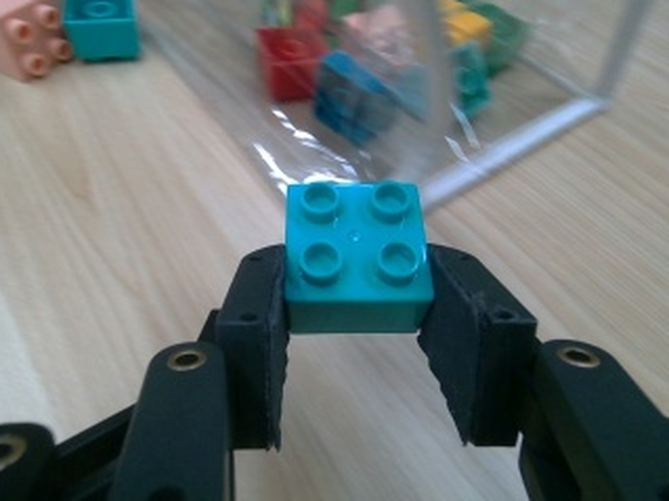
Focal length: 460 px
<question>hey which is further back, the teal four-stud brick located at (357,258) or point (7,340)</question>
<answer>point (7,340)</answer>
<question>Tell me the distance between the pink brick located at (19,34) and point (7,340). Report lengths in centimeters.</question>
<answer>14.2 centimeters</answer>
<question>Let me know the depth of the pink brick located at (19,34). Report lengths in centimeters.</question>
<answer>19.9 centimeters</answer>
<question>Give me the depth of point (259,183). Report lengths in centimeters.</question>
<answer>19.9 centimeters</answer>
